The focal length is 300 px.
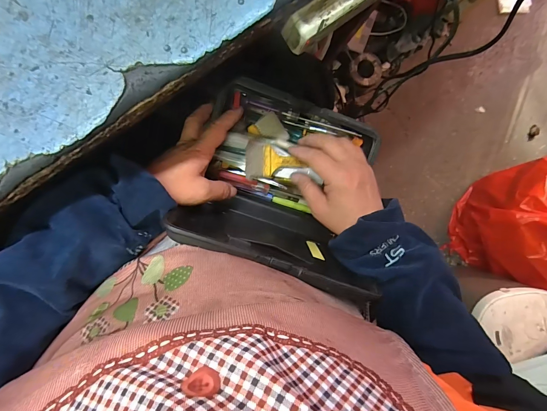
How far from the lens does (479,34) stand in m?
1.088

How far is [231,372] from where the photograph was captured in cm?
13.6

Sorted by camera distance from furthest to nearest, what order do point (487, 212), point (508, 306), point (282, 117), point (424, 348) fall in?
point (487, 212), point (508, 306), point (282, 117), point (424, 348)

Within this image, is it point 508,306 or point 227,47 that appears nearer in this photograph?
point 227,47

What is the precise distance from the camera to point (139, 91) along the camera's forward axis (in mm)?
230

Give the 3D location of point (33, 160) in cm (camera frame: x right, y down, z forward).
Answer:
(-17.3, -3.2, 21.9)

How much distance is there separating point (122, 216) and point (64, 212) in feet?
0.156

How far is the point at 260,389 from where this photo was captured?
5.06 inches

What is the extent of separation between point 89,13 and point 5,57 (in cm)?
6.7

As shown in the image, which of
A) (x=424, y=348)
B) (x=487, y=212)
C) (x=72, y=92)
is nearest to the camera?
(x=72, y=92)

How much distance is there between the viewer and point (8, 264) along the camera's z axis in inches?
9.94

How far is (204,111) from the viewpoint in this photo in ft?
1.337

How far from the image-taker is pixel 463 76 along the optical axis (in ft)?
3.650

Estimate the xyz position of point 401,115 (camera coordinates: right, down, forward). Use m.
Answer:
(0.445, -0.312, 1.053)

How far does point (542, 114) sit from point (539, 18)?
0.350m

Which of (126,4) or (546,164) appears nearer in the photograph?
(126,4)

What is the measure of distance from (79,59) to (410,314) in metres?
0.380

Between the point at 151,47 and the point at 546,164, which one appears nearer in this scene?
the point at 151,47

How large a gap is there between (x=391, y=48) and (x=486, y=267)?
0.840 meters

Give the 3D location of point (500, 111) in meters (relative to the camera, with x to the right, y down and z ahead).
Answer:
(0.839, -0.345, 1.124)

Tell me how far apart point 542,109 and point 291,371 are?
150.5cm

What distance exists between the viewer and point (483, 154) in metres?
1.136

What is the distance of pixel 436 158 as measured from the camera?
113.0 cm
